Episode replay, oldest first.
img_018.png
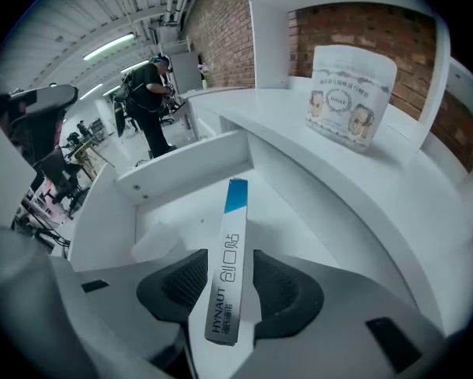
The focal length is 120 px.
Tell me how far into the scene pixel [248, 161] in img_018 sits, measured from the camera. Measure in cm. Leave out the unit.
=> 27.5
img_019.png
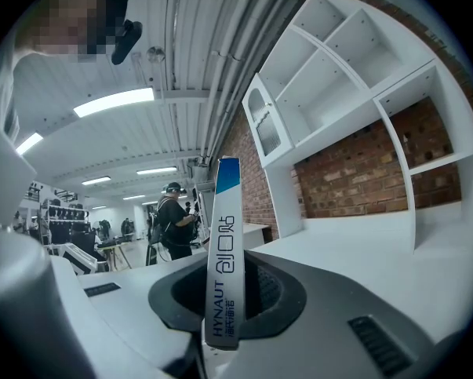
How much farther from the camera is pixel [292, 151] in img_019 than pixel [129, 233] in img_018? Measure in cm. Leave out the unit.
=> 43.0
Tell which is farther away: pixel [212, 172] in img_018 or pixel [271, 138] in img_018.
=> pixel [212, 172] in img_018
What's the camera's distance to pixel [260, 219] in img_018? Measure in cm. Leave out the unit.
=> 18.2
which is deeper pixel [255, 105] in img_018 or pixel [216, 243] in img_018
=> pixel [255, 105] in img_018
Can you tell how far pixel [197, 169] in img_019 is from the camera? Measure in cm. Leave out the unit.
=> 386.9
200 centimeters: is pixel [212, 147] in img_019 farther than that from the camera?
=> yes
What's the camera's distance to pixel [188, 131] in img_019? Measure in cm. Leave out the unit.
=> 244.8
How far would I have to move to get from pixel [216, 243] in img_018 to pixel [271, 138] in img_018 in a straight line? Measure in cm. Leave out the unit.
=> 15.5
